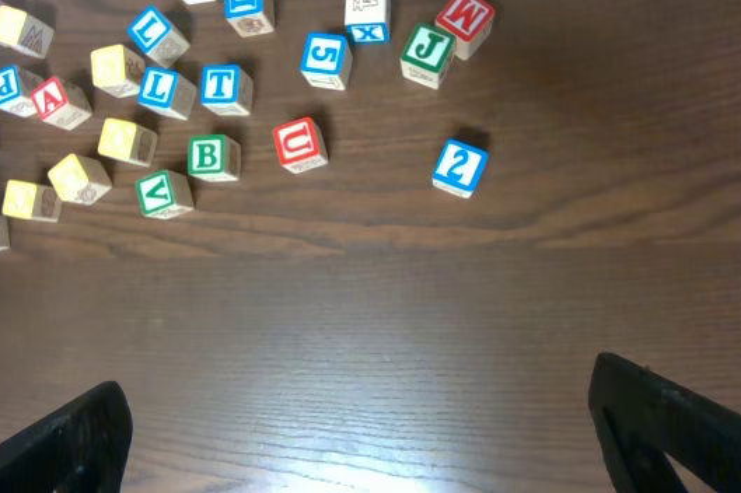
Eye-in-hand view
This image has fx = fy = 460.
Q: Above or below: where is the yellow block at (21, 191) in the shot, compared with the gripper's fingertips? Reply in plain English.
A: In the shot, the yellow block at (21, 191) is above the gripper's fingertips.
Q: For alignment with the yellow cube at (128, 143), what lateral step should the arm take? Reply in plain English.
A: The horizontal offset in the image from the tool tip to the yellow cube at (128, 143) is 6.8 inches to the left.
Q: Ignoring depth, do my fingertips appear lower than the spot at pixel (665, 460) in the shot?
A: No.
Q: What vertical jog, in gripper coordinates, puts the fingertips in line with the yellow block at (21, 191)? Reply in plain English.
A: The gripper's vertical error to the yellow block at (21, 191), expressed in its own frame, is 2.0 inches down.
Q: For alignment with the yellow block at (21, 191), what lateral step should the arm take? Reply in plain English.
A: The horizontal offset in the image from the tool tip to the yellow block at (21, 191) is 10.7 inches to the left.
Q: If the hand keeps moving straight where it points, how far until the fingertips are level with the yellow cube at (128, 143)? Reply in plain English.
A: Ignoring sideways offset, the yellow cube at (128, 143) is ahead of the fingertips along the tool axis by 11.3 inches.
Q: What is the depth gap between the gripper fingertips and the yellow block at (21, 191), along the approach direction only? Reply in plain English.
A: The forward distance from the fingertips along the approach axis to the yellow block at (21, 191) is 11.3 inches.
